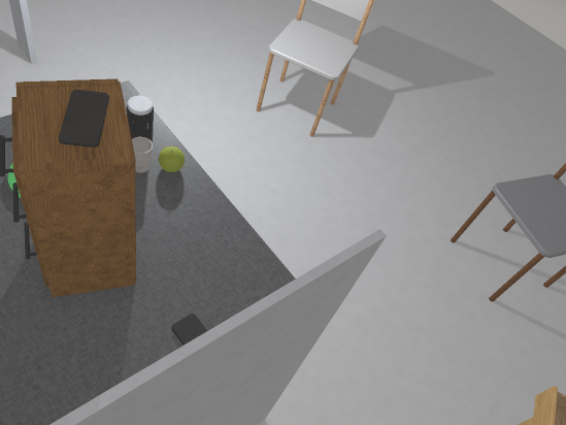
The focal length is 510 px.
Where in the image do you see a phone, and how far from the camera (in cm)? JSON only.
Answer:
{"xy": [85, 119], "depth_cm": 98.0}

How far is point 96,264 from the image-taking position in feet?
3.85

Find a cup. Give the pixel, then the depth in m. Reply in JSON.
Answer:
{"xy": [142, 158], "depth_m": 1.481}

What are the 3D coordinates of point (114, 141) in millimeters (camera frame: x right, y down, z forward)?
(-326, -137, 972)

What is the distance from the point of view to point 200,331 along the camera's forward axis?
4.113ft

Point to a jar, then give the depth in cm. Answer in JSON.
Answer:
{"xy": [140, 117], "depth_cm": 149.8}

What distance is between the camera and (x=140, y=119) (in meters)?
1.50

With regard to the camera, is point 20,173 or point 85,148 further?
point 85,148

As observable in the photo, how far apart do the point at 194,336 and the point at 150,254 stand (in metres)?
0.27

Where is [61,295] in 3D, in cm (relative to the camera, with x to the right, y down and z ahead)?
(-55.3, 20.7, 123.2)

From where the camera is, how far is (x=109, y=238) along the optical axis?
111.2cm

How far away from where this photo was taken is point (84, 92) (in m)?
1.03

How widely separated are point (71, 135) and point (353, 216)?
2099 mm

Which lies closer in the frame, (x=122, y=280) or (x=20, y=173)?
(x=20, y=173)

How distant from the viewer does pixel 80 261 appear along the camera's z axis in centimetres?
114.5

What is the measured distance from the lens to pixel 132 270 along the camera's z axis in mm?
1242

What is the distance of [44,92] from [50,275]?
42.2 cm

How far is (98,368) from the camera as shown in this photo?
1.15 metres

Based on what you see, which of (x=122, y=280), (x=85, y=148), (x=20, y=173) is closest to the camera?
(x=20, y=173)

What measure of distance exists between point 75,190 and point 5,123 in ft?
2.56
